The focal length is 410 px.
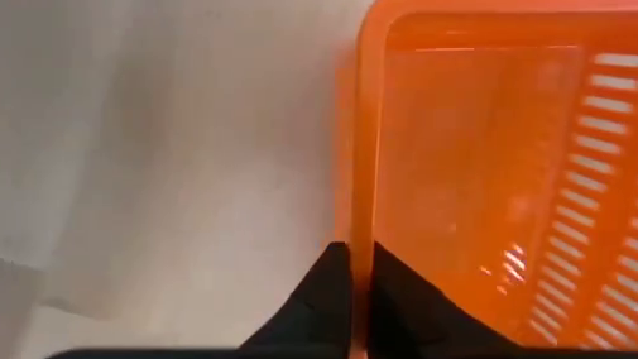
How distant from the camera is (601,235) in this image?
0.486ft

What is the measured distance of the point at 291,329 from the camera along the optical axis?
0.062 meters

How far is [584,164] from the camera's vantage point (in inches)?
5.81

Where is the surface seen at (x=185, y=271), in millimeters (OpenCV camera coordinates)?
(-50, 34, 150)

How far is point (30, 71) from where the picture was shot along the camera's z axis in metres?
0.117

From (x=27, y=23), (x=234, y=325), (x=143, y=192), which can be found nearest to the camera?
(x=27, y=23)

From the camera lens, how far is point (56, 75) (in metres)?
0.118

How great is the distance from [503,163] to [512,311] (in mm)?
70

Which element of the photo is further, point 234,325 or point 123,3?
point 234,325

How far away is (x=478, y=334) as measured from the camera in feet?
0.202

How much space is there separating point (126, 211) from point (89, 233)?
0.016m

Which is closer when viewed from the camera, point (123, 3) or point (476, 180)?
point (123, 3)

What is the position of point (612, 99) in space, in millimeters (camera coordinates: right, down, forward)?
(95, -26, 134)

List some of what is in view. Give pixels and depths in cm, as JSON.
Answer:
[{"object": "orange basket", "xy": [517, 195], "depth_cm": 15.7}]

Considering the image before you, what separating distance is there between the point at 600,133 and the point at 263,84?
11.5 centimetres

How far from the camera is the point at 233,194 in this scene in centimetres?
14.2

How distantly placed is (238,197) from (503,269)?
11.2 centimetres

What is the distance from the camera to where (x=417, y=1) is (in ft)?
0.225
